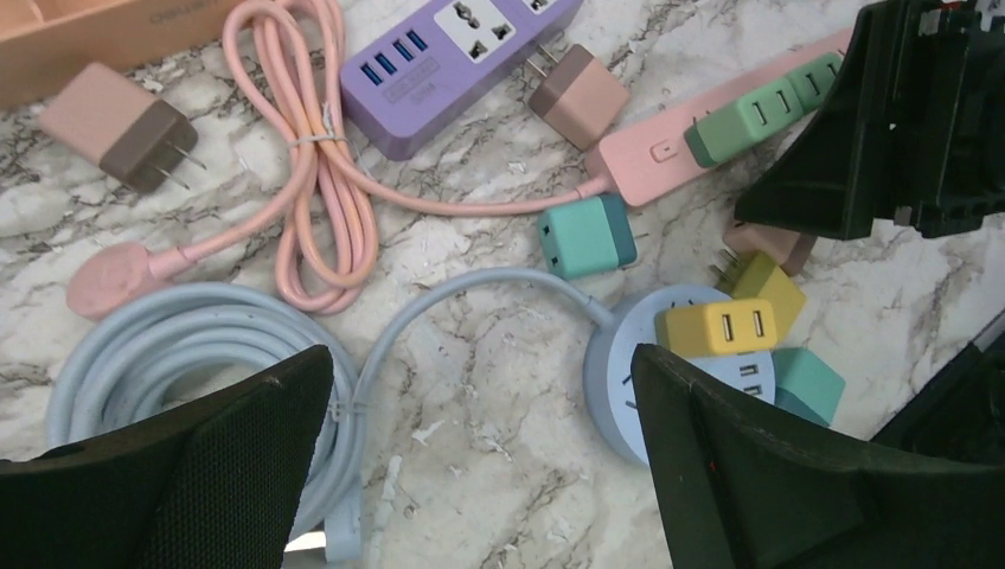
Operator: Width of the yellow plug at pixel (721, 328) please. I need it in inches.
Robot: Roughly 0.9 in.
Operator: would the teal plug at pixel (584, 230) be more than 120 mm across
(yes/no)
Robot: No.
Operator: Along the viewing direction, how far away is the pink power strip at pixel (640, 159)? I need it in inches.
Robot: Roughly 11.6 in.
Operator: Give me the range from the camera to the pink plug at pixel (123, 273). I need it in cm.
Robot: Roughly 21.0 cm.
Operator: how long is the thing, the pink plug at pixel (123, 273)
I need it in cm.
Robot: Roughly 4.8 cm.
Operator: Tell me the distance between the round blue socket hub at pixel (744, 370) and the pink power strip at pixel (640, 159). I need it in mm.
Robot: Roughly 136 mm.
